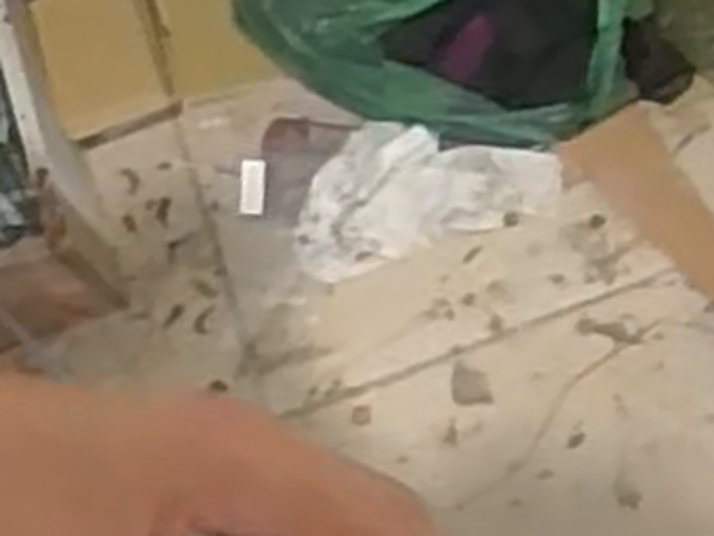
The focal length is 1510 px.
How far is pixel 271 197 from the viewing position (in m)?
1.394

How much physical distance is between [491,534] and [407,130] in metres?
0.366

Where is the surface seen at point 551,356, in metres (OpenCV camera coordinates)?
(0.168, 0.077, 1.301)

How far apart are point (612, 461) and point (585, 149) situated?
0.946ft

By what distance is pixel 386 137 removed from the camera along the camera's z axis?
136.9cm

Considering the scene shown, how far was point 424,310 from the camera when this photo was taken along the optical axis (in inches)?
52.69

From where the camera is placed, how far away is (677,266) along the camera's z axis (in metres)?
1.321

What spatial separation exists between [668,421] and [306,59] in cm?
44.6

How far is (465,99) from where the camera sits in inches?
52.17

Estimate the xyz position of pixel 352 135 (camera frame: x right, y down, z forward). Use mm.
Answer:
(-3, -122, 1390)

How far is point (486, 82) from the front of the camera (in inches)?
51.65

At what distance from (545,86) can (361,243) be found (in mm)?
216

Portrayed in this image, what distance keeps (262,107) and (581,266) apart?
1.105 ft

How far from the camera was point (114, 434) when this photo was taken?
347 millimetres

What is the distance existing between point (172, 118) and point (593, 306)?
43.7 centimetres

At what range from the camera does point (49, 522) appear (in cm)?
34.2

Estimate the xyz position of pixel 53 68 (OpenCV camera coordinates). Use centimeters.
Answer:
(-27.9, -18.6, 144.6)

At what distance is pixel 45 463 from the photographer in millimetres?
345
